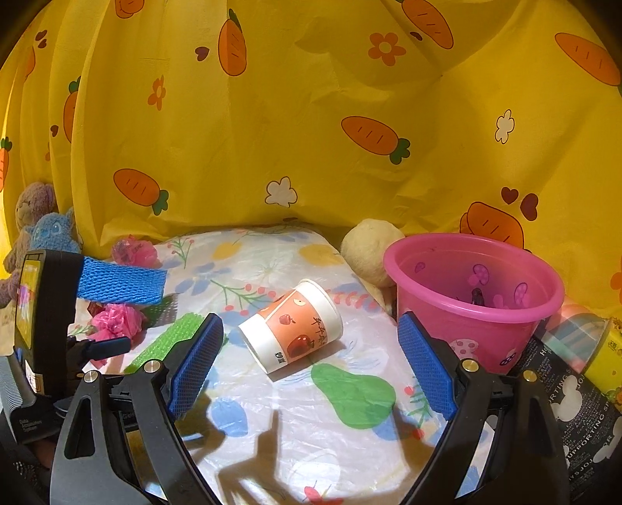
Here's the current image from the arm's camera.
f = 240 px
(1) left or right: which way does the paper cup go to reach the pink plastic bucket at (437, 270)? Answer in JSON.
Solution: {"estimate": "right"}
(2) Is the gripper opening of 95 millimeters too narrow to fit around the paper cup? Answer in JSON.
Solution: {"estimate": false}
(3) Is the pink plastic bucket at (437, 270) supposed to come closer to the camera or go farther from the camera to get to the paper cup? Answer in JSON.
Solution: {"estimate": "closer"}
